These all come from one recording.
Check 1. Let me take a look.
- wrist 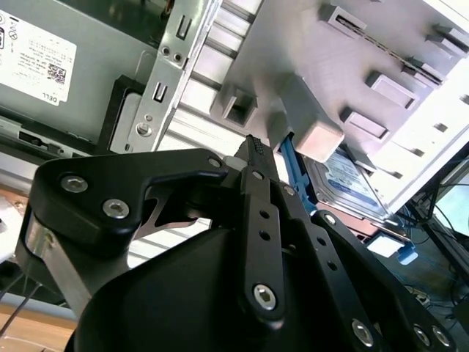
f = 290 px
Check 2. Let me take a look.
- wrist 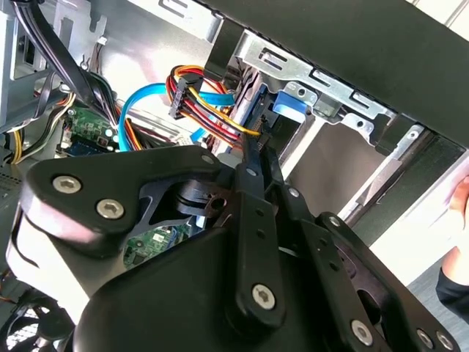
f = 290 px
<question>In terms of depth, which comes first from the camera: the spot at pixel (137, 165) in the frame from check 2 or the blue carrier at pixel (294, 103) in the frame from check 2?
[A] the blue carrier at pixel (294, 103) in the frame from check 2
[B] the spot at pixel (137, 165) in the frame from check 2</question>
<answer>[B] the spot at pixel (137, 165) in the frame from check 2</answer>
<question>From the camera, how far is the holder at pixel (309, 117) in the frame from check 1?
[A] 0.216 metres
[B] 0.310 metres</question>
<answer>[A] 0.216 metres</answer>
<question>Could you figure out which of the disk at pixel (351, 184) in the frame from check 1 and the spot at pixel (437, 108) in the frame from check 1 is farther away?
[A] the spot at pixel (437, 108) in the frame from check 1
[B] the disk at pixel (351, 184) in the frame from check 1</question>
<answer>[A] the spot at pixel (437, 108) in the frame from check 1</answer>
